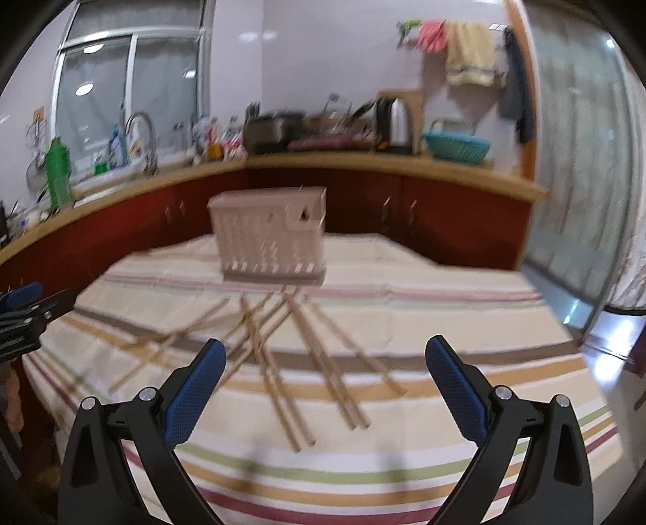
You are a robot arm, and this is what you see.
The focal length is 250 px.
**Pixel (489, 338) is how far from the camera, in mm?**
280 millimeters

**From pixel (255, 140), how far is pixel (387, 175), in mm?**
777 millimeters

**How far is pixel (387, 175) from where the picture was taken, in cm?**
66.6 centimeters

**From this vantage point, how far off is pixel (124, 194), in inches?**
24.3 inches

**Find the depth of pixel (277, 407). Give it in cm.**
21.9 centimeters

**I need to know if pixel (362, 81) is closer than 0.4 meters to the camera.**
no

